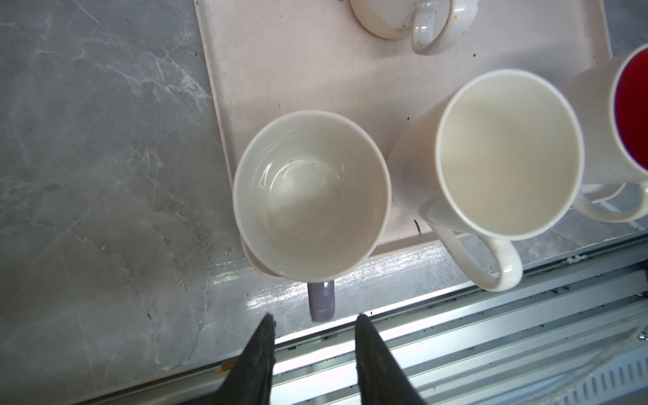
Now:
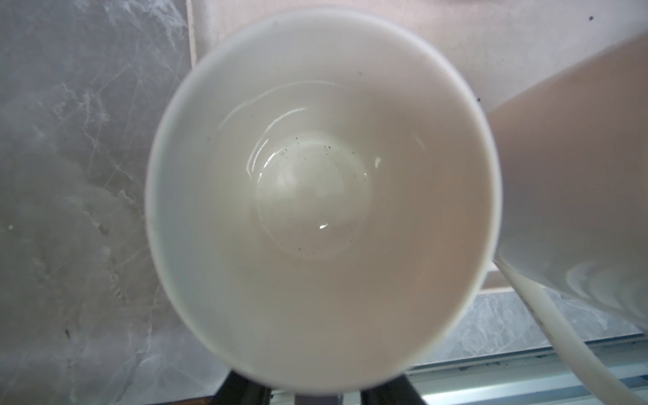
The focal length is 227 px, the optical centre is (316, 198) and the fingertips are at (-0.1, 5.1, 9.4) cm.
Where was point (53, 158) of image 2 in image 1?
[128, 197]
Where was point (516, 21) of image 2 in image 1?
[425, 63]
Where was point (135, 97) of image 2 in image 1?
[179, 148]
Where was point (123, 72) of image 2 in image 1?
[169, 133]
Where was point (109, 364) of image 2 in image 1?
[180, 333]
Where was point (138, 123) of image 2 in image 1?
[183, 165]
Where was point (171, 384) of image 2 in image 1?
[224, 342]
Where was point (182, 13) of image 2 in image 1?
[205, 89]
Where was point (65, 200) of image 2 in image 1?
[138, 224]
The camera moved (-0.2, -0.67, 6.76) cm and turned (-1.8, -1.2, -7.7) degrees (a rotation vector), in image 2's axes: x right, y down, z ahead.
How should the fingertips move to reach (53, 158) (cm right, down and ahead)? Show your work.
Match in image 1: (128, 197)
Lens distortion: small
With the camera's turn undone = (128, 197) rotated by (1.8, 1.2, 7.7) degrees = (138, 165)
Shift in x = 138 - 53 = 85 px
Pixels from centre = 138 - 316 = -178 px
Depth = (focal length * move right - pixels from centre * move ahead) / shift = (227 * (-0.2) - (-178) * 6.76) / 85 = (-45.4 - (-1203.28)) / 85 = 1157.88 / 85 = 13.6 cm
Right of the camera: about -15.7 cm
Down from the camera: about -2.2 cm
From the fingertips = (right, down, depth) - fingertips = (-15.7, -2.2, 13.6) - (-0.1, 5.1, 9.4) = (-15.6, -7.3, 4.2) cm
Would closing now pinch that exact spot? no
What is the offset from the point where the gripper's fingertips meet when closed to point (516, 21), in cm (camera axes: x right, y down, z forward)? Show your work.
Match in image 1: (425, 63)
Lens distortion: small
With the camera's turn undone = (425, 63) rotated by (1.8, 1.2, 7.7) degrees = (451, 68)
Shift in x = 451 - 516 = -65 px
Pixels from centre = 451 - 316 = 135 px
Depth = (focal length * move right - pixels from centre * move ahead) / shift = (227 * (-0.2) - 135 * 6.76) / (-65) = (-45.4 - 912.6) / (-65) = -958 / (-65) = 14.7 cm
Right of the camera: about 13.0 cm
Down from the camera: about -10.7 cm
From the fingertips = (right, down, depth) - fingertips = (13.0, -10.7, 14.7) - (-0.1, 5.1, 9.4) = (13.1, -15.8, 5.3) cm
Would closing now pinch that exact spot? no
